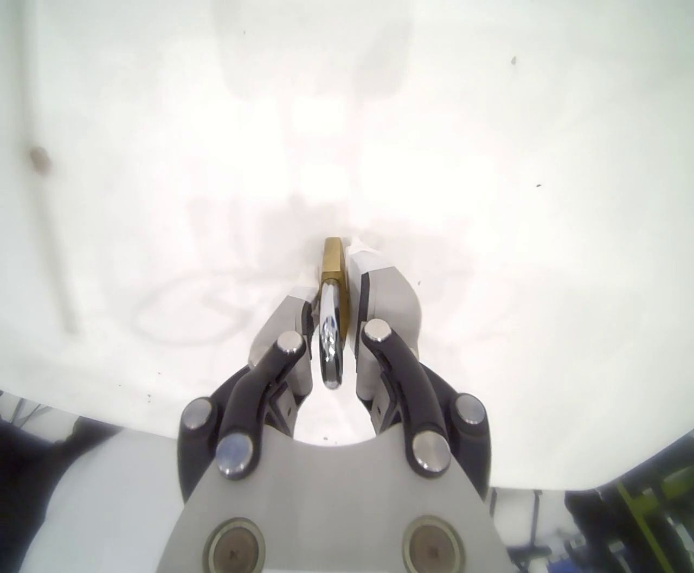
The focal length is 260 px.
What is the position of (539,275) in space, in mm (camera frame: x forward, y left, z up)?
(138, -105, 1)

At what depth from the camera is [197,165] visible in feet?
0.362

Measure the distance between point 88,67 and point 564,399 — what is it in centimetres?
34.5

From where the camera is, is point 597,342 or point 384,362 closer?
point 384,362

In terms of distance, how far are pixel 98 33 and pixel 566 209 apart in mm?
207

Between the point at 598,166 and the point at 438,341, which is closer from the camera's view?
the point at 598,166

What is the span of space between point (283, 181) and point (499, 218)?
3.98 inches

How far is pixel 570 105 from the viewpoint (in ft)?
0.316

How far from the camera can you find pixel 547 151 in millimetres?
106

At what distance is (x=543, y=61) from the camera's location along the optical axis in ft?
0.292

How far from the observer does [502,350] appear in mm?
170

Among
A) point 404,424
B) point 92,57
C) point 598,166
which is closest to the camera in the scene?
point 404,424

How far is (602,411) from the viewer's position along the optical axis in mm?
210

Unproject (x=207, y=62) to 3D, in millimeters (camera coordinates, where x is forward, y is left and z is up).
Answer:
(91, 51, 79)

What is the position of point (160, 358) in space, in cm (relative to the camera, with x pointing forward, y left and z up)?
(17.7, 12.8, -5.6)

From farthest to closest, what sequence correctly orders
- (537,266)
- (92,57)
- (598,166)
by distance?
(537,266) → (598,166) → (92,57)

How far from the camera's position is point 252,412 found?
6.7cm

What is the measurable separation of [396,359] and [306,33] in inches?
4.49

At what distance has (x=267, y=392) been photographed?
74 millimetres

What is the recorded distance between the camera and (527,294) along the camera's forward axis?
0.146 metres

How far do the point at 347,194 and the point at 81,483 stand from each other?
43.0 centimetres

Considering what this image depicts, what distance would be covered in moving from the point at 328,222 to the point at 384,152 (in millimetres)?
39

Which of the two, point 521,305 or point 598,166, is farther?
point 521,305
